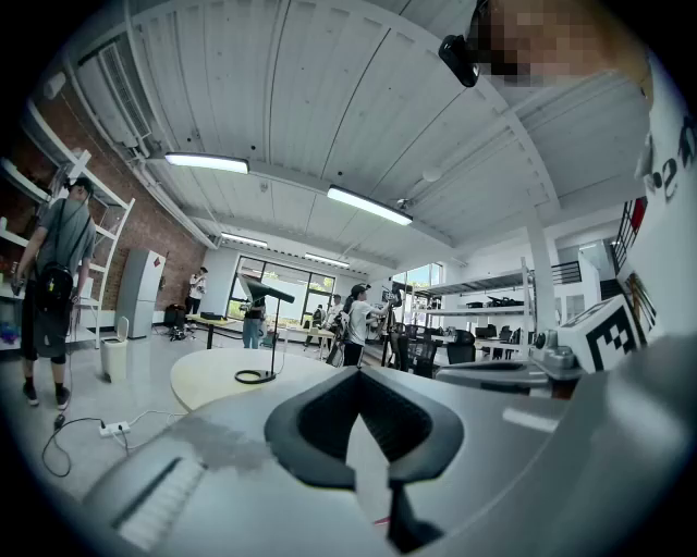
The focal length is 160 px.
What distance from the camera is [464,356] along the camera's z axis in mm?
1287

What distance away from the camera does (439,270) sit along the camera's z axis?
5.978 m

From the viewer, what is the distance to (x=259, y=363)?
2.793ft

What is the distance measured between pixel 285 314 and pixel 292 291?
0.742 meters

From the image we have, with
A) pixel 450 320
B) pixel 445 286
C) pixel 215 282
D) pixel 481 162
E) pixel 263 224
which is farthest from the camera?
pixel 450 320

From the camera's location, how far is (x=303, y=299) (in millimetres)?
4801

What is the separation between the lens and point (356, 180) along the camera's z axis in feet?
5.791

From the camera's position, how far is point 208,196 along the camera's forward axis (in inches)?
85.51

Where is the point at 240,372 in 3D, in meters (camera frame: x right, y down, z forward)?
(-0.526, 0.422, 0.624)

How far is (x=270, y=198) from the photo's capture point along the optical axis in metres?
2.271

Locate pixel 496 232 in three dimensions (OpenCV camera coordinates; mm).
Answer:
(2157, -762, 1946)

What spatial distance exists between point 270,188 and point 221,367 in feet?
7.667

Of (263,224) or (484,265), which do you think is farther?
(484,265)

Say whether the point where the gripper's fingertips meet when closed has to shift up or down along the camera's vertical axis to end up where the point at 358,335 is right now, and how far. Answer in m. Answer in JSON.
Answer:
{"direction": "down", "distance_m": 0.624}

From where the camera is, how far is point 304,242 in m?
3.401

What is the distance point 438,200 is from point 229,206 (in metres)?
3.487

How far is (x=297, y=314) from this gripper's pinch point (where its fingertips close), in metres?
4.969

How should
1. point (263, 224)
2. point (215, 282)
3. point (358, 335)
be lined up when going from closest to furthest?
point (358, 335) → point (263, 224) → point (215, 282)

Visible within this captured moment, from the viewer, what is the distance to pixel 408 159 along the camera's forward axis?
1.369m

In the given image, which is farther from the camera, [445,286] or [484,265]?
[484,265]

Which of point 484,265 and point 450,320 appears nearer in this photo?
point 484,265

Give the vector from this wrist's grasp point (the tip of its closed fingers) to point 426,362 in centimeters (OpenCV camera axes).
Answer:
(72.7, 74.6, 135.0)

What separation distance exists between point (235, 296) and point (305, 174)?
12.955 feet

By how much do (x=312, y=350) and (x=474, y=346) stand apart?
144.44 inches

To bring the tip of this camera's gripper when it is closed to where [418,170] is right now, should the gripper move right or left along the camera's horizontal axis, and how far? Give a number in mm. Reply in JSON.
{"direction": "right", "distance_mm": 692}

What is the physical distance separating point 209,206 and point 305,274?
3.082 m

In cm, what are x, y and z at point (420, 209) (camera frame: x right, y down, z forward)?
(95.4, -102.6, 207.9)
